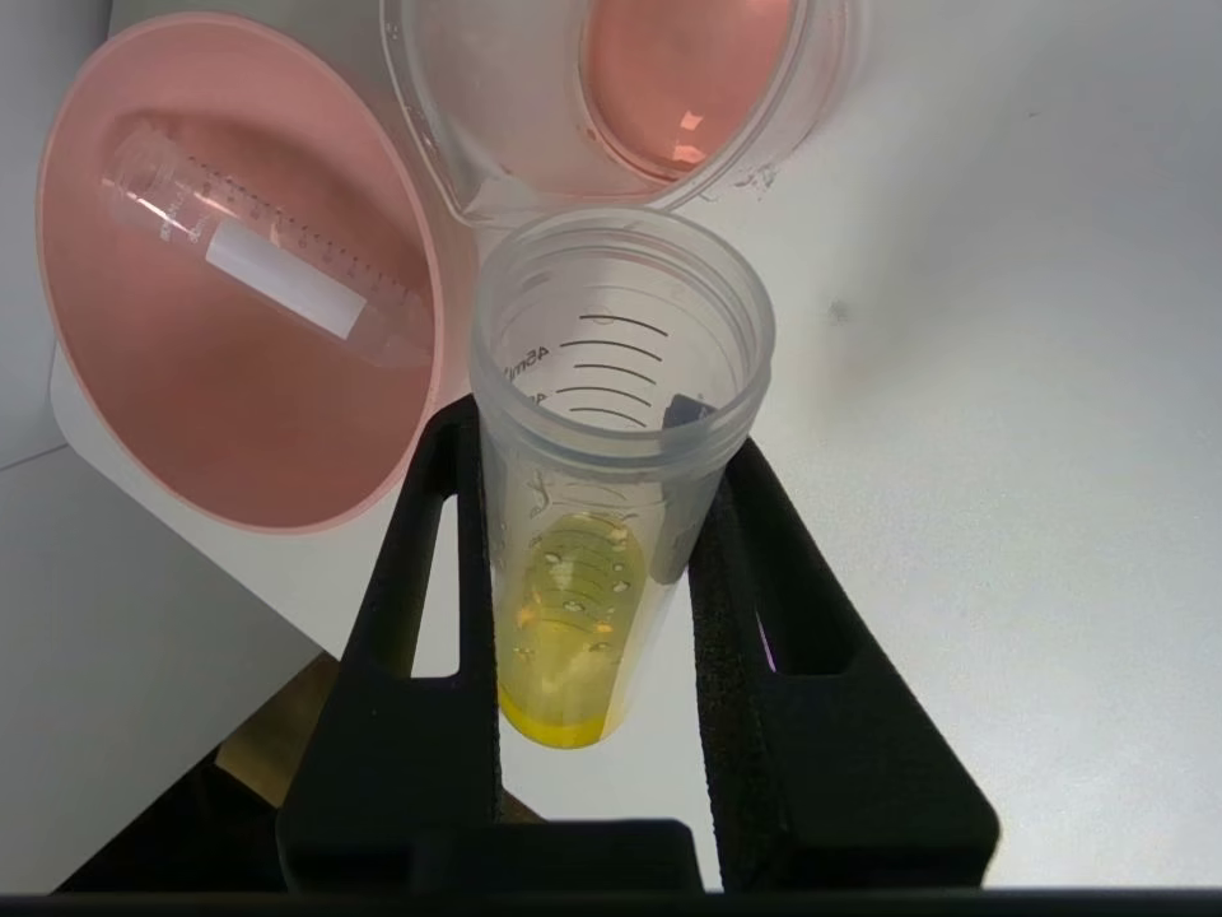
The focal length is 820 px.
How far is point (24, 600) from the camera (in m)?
0.457
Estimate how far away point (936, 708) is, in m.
0.269
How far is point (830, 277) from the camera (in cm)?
23.9
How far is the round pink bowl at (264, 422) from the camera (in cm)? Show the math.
True size ≈ 13.2 cm
Edge pixels: (89, 398), (392, 146)
Size in the image = √((392 − 89)² + (398 − 146)²) = 394 px
Distance = focal length × true size ÷ size in the image = 820 × 13.2 ÷ 394 = 27.5 cm
